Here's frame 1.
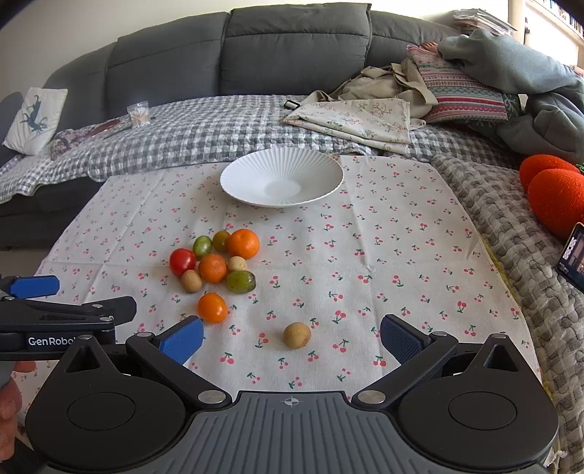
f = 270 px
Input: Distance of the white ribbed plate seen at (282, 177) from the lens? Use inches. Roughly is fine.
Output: 20 inches
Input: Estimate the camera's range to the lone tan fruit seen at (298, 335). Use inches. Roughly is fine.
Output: 10 inches
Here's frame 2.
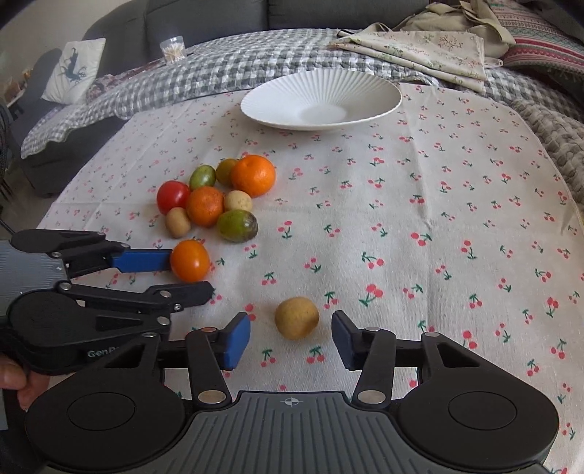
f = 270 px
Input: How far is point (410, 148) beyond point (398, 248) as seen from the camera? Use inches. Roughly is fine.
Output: 3 inches
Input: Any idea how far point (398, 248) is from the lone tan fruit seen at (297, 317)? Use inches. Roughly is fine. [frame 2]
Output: 4 inches
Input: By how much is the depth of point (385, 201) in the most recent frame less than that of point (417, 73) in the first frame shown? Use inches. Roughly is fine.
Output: 16 inches
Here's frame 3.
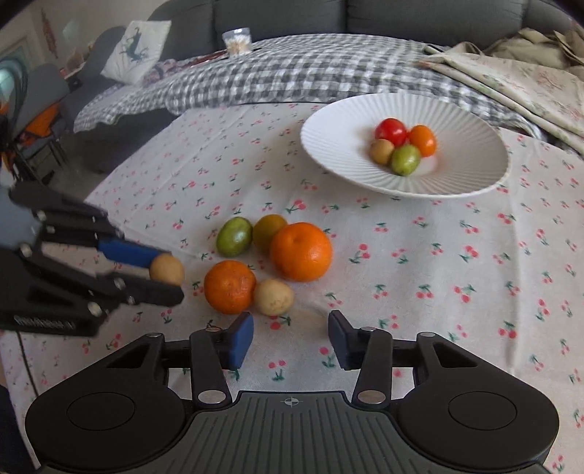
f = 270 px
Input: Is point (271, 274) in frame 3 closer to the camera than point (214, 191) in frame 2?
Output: yes
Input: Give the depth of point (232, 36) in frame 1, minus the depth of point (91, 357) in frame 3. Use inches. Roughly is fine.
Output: 26 inches
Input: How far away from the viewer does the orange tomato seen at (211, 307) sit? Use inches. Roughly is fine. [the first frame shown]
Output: 11 inches
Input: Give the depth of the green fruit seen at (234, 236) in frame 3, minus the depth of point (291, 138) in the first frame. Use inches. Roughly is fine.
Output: -14 inches
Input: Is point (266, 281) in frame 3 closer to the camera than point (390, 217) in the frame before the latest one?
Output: yes
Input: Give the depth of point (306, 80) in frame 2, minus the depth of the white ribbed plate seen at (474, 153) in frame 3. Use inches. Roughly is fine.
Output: 6 inches
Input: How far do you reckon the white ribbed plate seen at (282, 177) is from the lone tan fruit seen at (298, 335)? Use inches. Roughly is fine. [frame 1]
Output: 13 inches
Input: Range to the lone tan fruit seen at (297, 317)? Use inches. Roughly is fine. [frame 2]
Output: 6 inches
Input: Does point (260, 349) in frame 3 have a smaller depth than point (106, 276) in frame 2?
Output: yes
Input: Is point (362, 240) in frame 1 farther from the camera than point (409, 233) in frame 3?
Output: yes
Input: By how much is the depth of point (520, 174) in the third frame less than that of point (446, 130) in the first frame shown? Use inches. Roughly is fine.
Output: 15 inches
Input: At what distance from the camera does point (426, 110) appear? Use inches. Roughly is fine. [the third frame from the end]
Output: 24 inches
